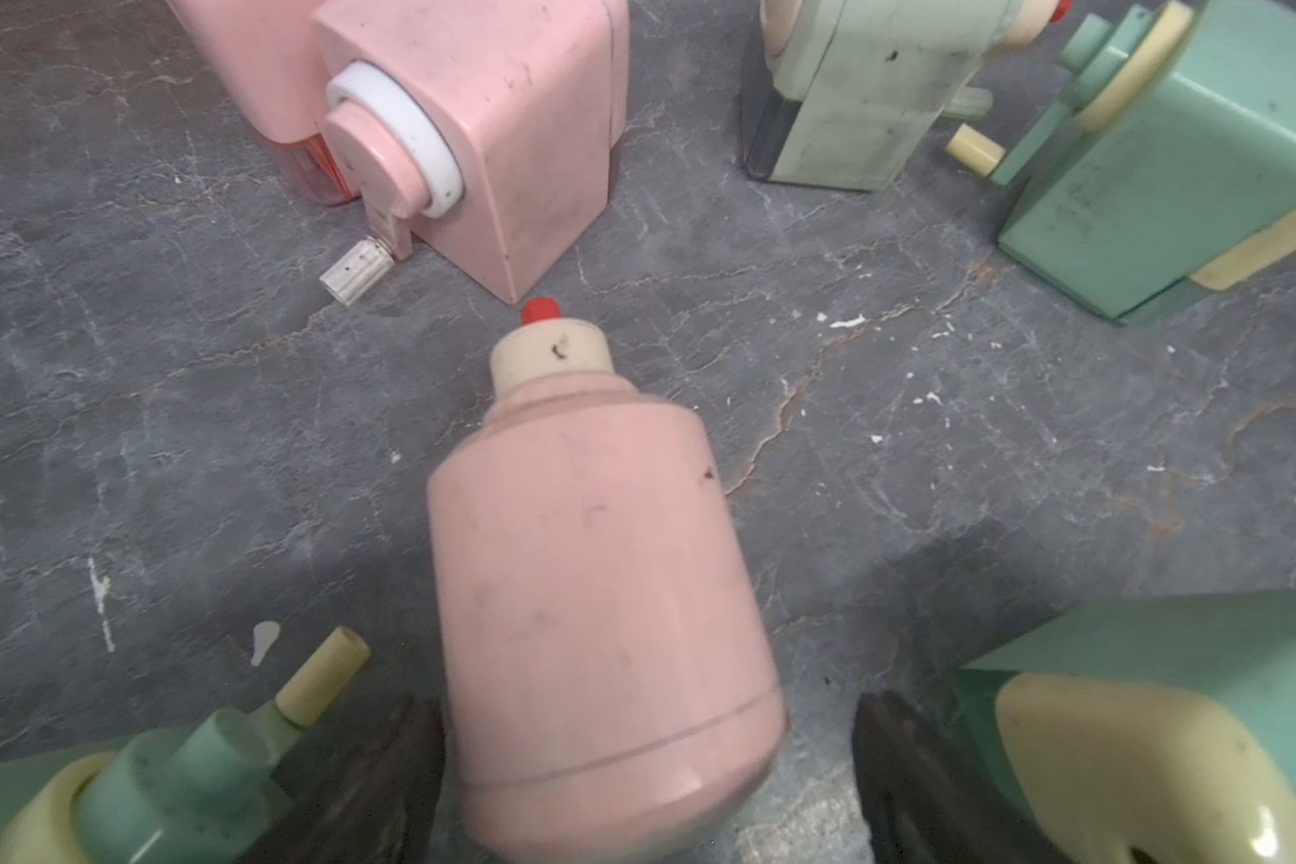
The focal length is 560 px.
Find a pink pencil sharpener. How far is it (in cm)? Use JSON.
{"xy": [594, 630], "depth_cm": 8.0}
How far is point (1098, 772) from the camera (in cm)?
10.8
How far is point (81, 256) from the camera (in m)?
0.18
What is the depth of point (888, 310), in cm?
20.8
